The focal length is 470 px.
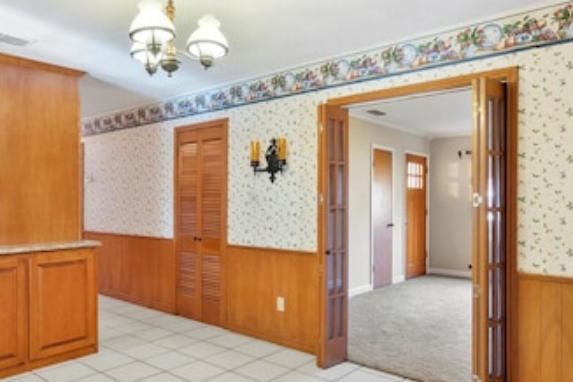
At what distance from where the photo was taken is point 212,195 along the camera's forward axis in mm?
4832

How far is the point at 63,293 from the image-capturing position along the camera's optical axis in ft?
11.9

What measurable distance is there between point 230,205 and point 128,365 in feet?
5.92

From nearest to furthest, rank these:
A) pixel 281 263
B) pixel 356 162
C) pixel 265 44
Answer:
pixel 265 44 → pixel 281 263 → pixel 356 162

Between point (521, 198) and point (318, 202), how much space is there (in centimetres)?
144

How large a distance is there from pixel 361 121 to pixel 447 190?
2.71m

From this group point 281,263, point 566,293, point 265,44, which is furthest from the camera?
point 281,263

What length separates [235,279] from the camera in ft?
15.2

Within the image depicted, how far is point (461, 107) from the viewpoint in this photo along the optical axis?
19.9ft

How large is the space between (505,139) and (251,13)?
5.93 ft

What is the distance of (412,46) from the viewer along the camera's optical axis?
11.7 feet

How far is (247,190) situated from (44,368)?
234cm

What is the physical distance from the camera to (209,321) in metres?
4.83

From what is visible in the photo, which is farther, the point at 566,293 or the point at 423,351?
the point at 423,351

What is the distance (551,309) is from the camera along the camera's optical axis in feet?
9.78

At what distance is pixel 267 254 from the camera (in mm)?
4394

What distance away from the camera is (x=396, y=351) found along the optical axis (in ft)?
13.7

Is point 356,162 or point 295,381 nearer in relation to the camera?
point 295,381

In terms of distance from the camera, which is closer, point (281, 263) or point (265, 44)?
point (265, 44)

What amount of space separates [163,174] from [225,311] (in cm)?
175

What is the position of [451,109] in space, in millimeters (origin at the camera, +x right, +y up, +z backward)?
(2020, 1006, -6173)

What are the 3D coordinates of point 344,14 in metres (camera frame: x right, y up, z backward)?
(0.35, 1.13, -3.12)

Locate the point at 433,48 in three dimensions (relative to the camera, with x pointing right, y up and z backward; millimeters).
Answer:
(1009, 996, -3468)
